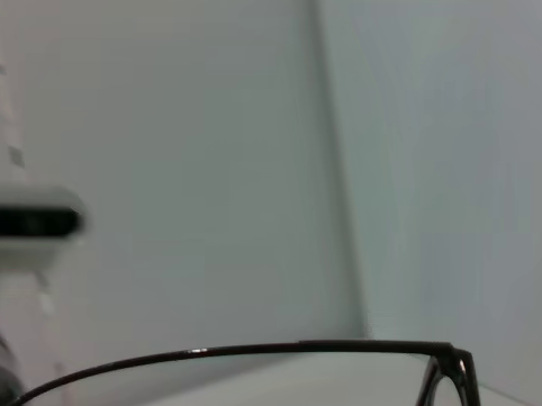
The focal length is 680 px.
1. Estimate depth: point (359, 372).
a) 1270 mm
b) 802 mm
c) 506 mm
b
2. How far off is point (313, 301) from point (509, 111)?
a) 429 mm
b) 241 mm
a
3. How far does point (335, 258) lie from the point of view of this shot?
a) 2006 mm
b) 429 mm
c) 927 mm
c
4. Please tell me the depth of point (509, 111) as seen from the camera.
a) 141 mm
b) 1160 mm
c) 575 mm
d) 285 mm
c
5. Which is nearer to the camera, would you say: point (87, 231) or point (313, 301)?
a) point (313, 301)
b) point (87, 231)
b
